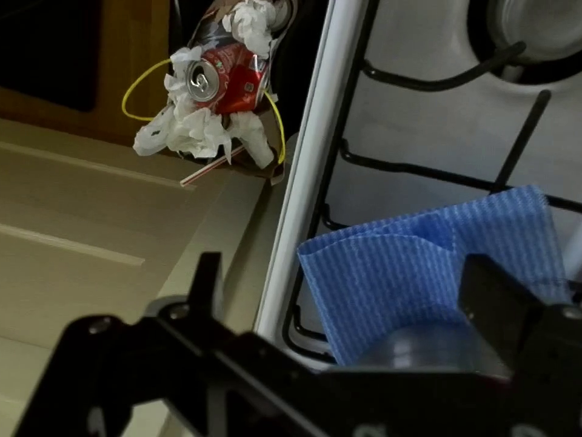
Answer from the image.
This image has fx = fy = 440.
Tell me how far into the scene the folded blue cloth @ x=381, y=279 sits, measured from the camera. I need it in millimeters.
Approximately 350 millimeters

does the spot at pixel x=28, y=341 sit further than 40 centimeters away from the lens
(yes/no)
Yes

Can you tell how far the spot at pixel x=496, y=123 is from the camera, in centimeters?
Approximately 33.8 centimeters

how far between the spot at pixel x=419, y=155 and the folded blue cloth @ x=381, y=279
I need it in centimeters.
Approximately 10.1 centimeters

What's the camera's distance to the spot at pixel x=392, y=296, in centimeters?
Approximately 36.1 centimeters

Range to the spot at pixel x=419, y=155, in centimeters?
Approximately 35.5 centimeters

